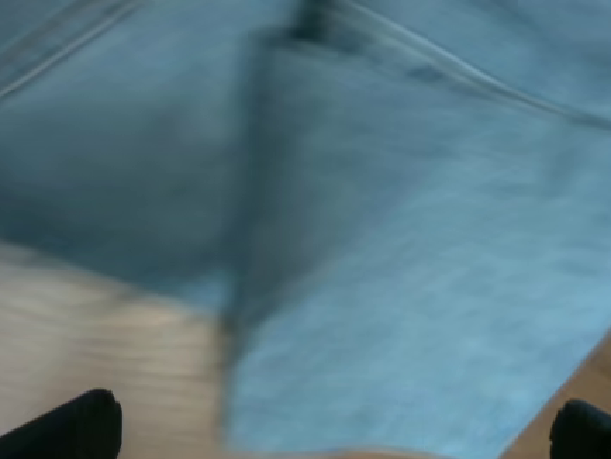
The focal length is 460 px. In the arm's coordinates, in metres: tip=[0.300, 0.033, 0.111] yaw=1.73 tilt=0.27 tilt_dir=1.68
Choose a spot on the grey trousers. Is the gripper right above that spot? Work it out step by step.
Grey trousers: pixel (408, 178)
Where the gripper would land: (265, 210)
Offset right in the picture ≈ 0.065 m
Offset up in the picture ≈ 0.011 m
Picture right, in the arm's axes = (cos(yaw), sin(yaw)) = (cos(1.73), sin(1.73)) = (-0.159, 0.987)
Picture up, in the arm's axes = (-sin(yaw), cos(yaw)) = (-0.987, -0.159)
Move = offset right · picture right + offset up · picture up = 0.065 · (-0.159, 0.987) + 0.011 · (-0.987, -0.159) = (-0.021, 0.062) m
Target = tip + move = (0.300, 0.033) + (-0.021, 0.062) = (0.279, 0.095) m
Length of the move = √((-0.021)² + 0.062²) = 0.065 m
Lined up (within 0.02 m)? 0.065 ≥ 0.02, so no
